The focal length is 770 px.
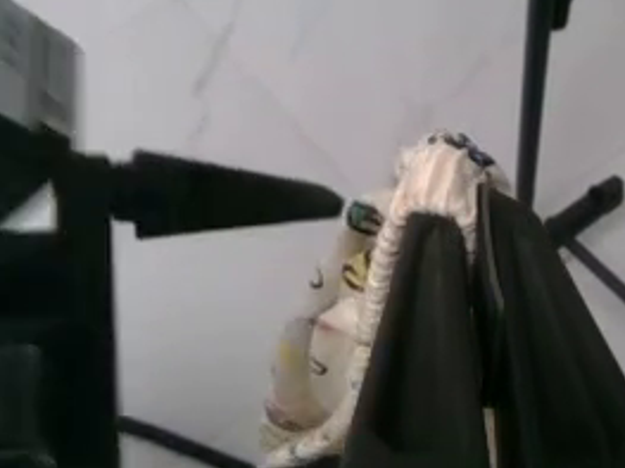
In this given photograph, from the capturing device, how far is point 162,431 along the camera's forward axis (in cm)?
104.1

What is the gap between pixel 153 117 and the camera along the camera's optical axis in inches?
52.16

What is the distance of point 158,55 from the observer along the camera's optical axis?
1401 mm

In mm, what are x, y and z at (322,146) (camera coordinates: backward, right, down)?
(-1244, 18, -142)

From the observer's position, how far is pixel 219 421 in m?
1.034

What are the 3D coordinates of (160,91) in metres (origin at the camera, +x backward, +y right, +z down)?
(-1.355, -0.255, -0.244)

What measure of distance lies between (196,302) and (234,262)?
8.0 centimetres

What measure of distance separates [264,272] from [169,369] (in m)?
0.189

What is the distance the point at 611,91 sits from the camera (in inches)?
48.21

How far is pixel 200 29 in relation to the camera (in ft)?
4.661

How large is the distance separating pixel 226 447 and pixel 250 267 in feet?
0.868

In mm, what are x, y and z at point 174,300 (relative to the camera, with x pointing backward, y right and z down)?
(-1139, -194, 95)

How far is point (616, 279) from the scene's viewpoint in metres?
1.039

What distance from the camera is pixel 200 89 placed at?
1346mm

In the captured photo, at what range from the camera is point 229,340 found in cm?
109.2
